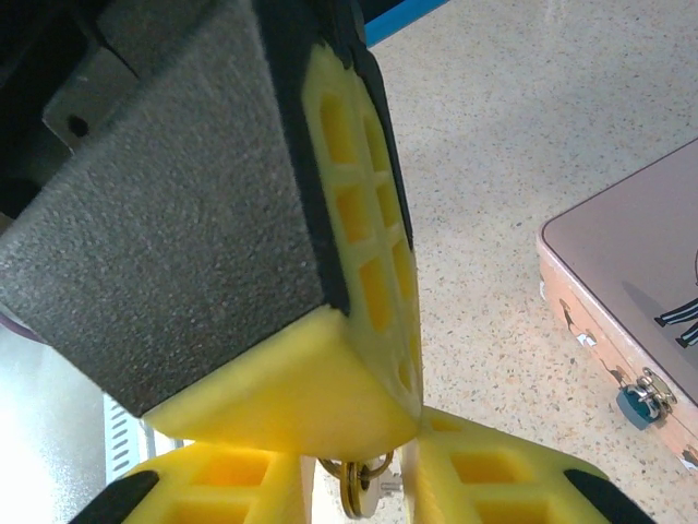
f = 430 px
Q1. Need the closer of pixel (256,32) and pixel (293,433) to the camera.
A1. pixel (256,32)

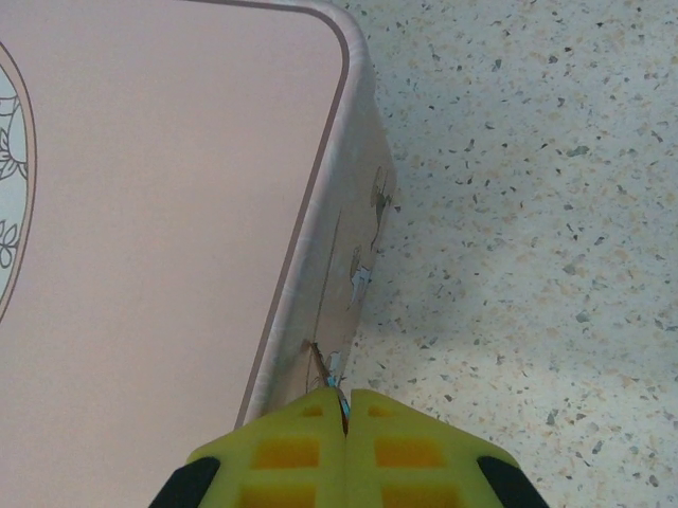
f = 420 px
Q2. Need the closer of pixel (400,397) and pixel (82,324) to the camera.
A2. pixel (82,324)

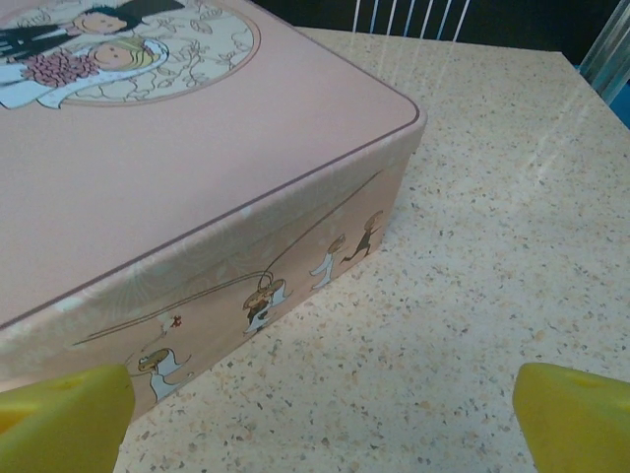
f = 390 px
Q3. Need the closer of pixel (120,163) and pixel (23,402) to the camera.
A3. pixel (23,402)

